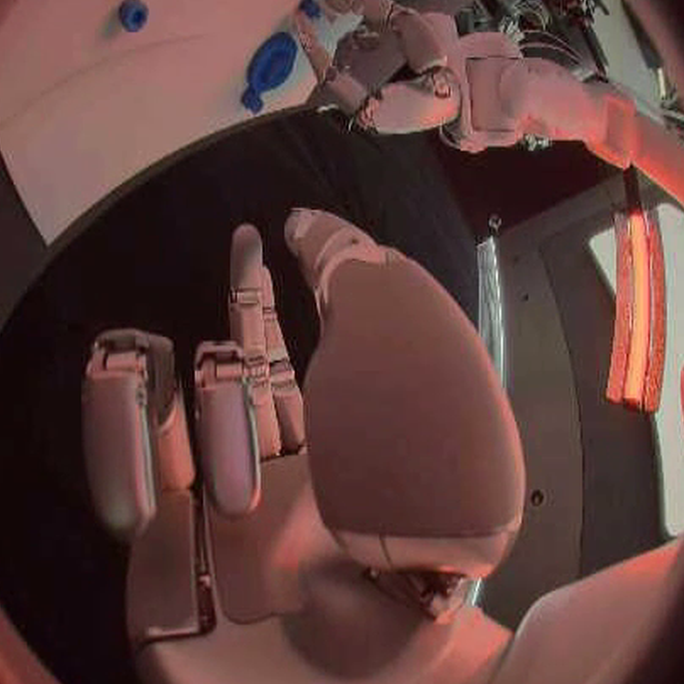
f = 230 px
Q1. Which of pixel [283, 115] and pixel [226, 105] is the camera farther from?
(a) pixel [283, 115]
(b) pixel [226, 105]
A1. (a) pixel [283, 115]

Q2. Does pixel [173, 163] appear closer to the camera than pixel [137, 173] in this picture?
(a) No
(b) Yes
A2. (a) No

Q3. Depth to pixel [180, 132], please.
(a) 8.7 cm
(b) 5.2 cm
(c) 24.3 cm
(d) 14.6 cm
A3. (d) 14.6 cm

Q4. Please report the distance between the lens and pixel [190, 124].
(a) 4.7 cm
(b) 8.4 cm
(c) 26.6 cm
(d) 14.9 cm
A4. (d) 14.9 cm

Q5. distance camera pixel [246, 83]
(a) 16.5 cm
(b) 36.2 cm
(c) 79.6 cm
A5. (a) 16.5 cm

